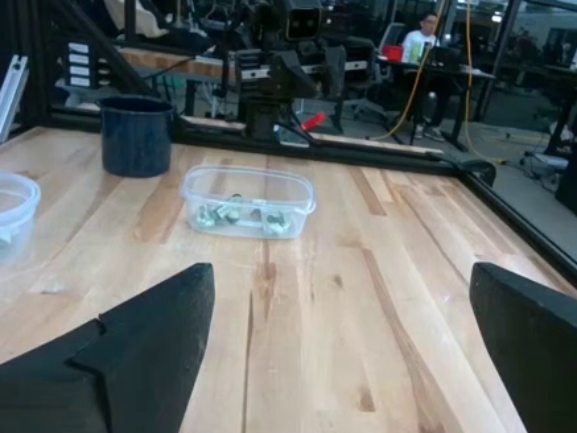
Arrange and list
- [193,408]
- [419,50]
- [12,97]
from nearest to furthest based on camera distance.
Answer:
[193,408] < [12,97] < [419,50]

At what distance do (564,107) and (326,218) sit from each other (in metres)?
3.71

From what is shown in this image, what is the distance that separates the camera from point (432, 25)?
10.673 feet

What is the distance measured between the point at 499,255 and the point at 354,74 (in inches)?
11.89

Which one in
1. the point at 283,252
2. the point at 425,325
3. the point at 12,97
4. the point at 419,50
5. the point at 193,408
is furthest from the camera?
the point at 419,50

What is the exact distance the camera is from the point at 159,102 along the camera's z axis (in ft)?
1.98

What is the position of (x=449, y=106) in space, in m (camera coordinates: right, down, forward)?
(1.480, -1.013, 3.877)

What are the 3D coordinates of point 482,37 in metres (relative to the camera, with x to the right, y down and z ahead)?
(1.618, -1.491, 3.487)

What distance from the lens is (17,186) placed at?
15.98 inches

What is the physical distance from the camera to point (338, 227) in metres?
0.52

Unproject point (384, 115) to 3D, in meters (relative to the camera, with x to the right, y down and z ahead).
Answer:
(0.849, -0.888, 3.750)

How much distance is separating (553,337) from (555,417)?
0.58 inches

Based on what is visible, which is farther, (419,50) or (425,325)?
(419,50)

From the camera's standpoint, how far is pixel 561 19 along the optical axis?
374.3 cm

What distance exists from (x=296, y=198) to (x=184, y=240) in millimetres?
189

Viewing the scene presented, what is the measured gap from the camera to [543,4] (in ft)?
12.46

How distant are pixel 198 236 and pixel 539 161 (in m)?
3.78

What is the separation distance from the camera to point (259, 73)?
21.51 inches

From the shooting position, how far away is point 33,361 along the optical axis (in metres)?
0.06

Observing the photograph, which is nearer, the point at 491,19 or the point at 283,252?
the point at 283,252

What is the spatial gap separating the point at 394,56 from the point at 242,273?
3.33 m

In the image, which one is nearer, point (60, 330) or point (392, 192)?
point (60, 330)

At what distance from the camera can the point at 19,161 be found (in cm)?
57.3
